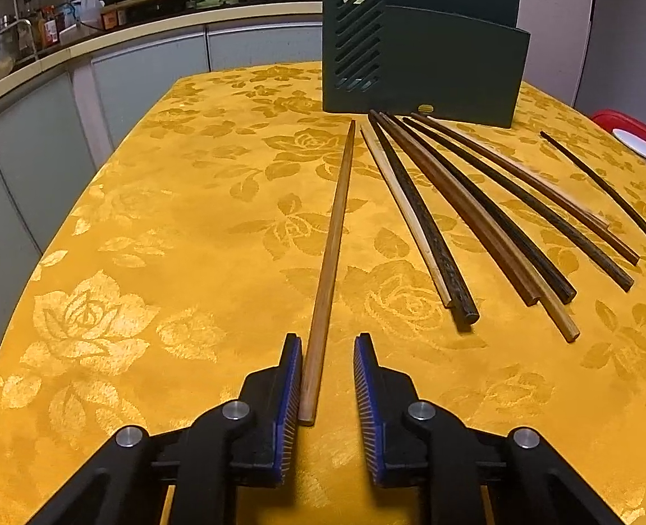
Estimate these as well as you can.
How do the light brown chopstick at (333, 259) and the holder at (426, 56) compare, which is closer to the camera? The light brown chopstick.
Estimate how far from the lens the tabletop at (145, 225) is. I need it in cm. No need to be exact. Around 19 centimeters.
Now determine: point (356, 496) or point (59, 137), which is farther from the camera? Point (59, 137).
What's the distance to point (546, 66) from the camera position? I need it in cm. No need to be exact. Around 70 centimeters.
I wonder if point (584, 432) is further away from the camera than point (281, 132). Nope.
Compute the depth of point (384, 282) in camera coordinates. I need it in cm. No need to be exact. Around 16 centimeters.
Point (476, 47) — depth? I need it in cm. No need to be exact. Around 26 centimeters.
